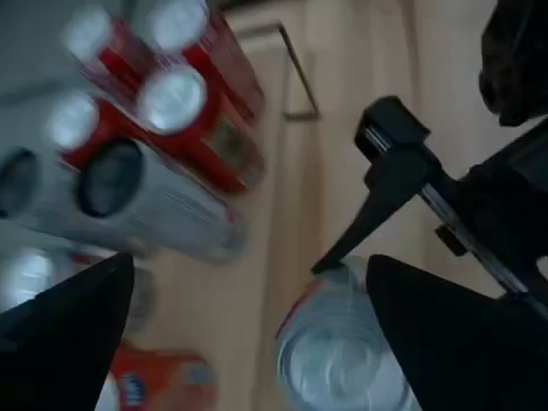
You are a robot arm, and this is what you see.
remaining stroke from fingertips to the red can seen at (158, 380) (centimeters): 9.1
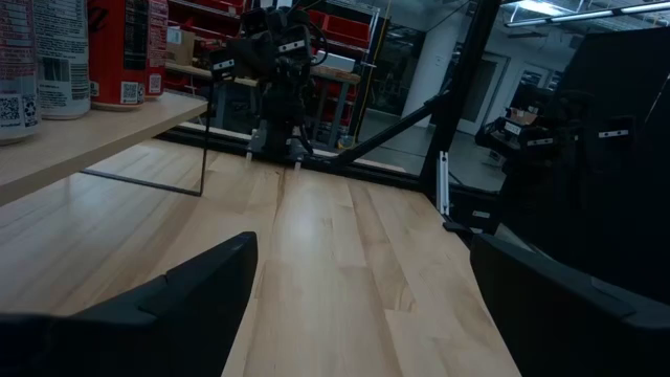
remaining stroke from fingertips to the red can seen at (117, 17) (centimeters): 22.6
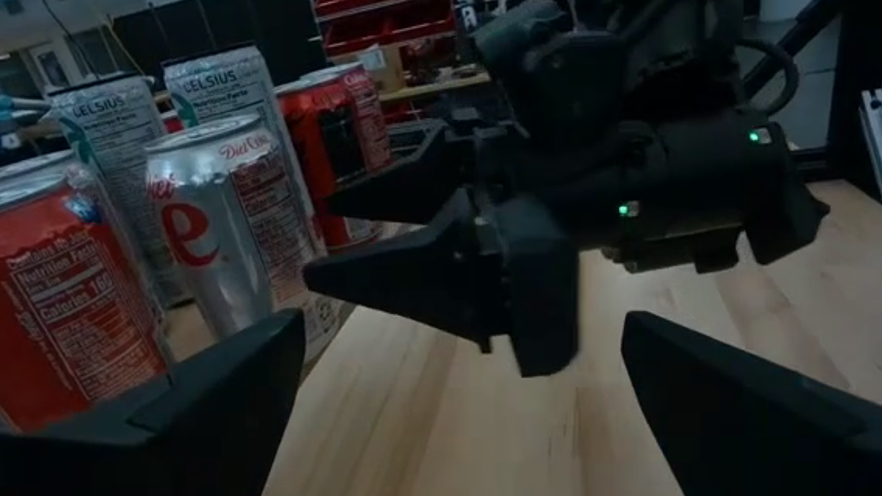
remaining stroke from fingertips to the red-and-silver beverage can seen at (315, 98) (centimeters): 25.8
